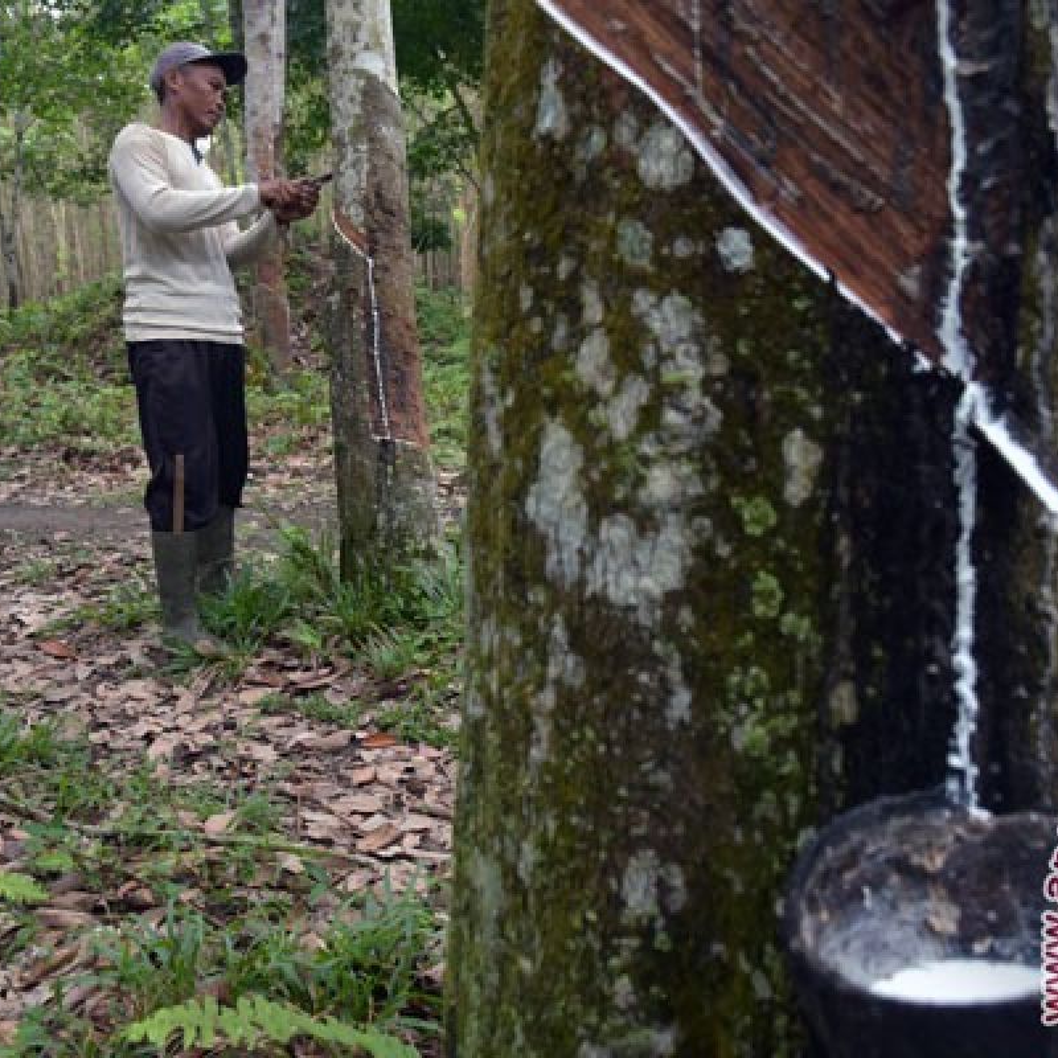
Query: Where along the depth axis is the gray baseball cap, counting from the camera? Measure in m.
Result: The gray baseball cap is at a depth of 4.09 m.
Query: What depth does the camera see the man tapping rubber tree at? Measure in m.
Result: The man tapping rubber tree lies at roughly 4.11 m from the camera.
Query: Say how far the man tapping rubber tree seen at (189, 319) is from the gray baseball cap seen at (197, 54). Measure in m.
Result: Measured in 3D, the distance from the man tapping rubber tree seen at (189, 319) to the gray baseball cap seen at (197, 54) is 0.70 m.
